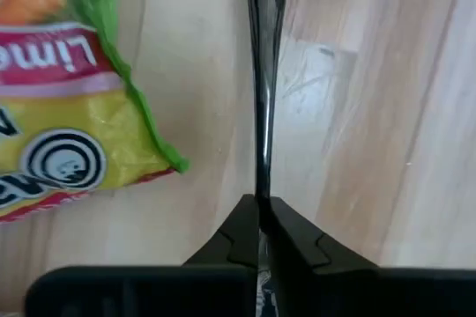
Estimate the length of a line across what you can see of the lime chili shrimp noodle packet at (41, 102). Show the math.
Real span ~ 5.8 cm
Edge pixels: (18, 26), (70, 198)
Span in the image = sqrt((70 - 18)**2 + (198 - 26)**2) = 180 px
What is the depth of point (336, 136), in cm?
12.3
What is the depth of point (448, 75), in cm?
12.3
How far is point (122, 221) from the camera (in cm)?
12.2
